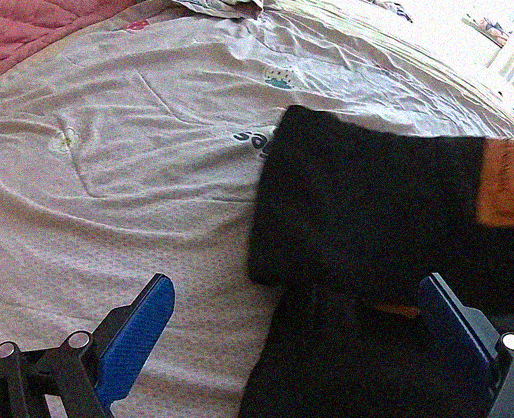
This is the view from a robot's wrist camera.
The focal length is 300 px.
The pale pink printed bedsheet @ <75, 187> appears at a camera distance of 21.7 cm.
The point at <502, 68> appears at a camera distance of 185.0 cm.
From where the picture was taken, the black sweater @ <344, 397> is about 15.0 cm away.
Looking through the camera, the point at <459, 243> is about 15.0 cm away.
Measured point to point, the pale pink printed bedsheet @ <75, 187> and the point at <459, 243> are 28.2 cm apart.
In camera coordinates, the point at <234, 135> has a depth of 29.6 cm.
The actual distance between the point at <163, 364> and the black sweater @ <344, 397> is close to 10.8 cm.
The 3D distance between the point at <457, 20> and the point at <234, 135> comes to 283.0 cm.
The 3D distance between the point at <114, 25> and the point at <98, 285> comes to 43.9 cm.
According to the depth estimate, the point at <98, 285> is 17.1 cm from the camera.
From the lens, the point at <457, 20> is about 183.7 cm away.
